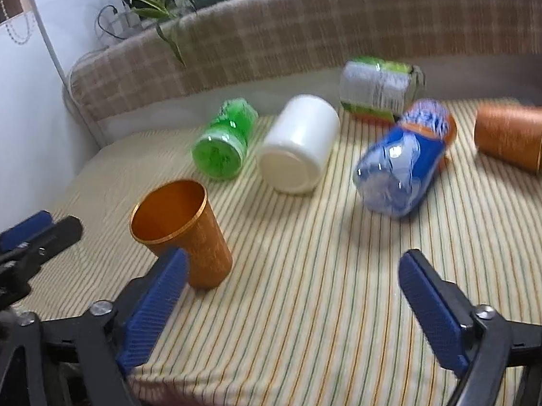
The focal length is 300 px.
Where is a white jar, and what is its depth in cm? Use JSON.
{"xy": [299, 149], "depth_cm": 28.9}
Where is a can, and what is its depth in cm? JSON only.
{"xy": [379, 92], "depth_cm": 34.9}
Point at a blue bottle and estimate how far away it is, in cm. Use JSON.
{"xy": [403, 163], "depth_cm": 23.7}
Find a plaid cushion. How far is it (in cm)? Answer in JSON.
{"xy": [288, 34], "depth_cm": 41.9}
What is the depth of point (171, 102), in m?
0.538
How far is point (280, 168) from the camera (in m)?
0.306
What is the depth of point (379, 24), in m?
0.386
